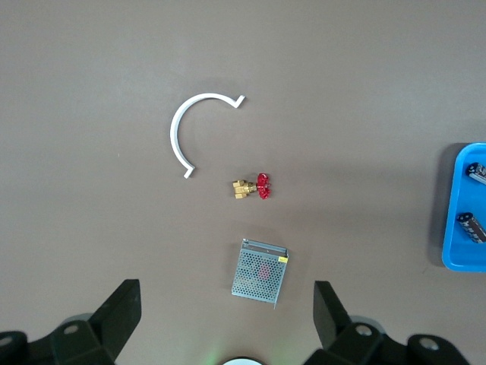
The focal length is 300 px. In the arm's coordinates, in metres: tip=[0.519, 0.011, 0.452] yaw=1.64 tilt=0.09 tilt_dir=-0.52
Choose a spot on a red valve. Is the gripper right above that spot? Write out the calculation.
Red valve: at (263, 184)
Spot straight below the gripper: (251, 179)
Gap right in the image ≈ 0.026 m
Gap up in the image ≈ -0.004 m
Image right, in the arm's axes = (cos(yaw), sin(yaw)) = (cos(1.64), sin(1.64)) = (-0.069, 0.998)
Image up, in the arm's axes = (-sin(yaw), cos(yaw)) = (-0.998, -0.069)
Move = gap right × image right + gap up × image up = 0.026 × (-0.069, 0.998) + (-0.004) × (-0.998, -0.069) = (0.002, 0.026) m
Target = tip + move = (0.519, 0.011) + (0.002, 0.026) = (0.521, 0.037) m
Length of the move = √(0.002² + 0.026²) = 0.026 m
Lined up (within 0.02 m)? 0.026 ≥ 0.02, so no
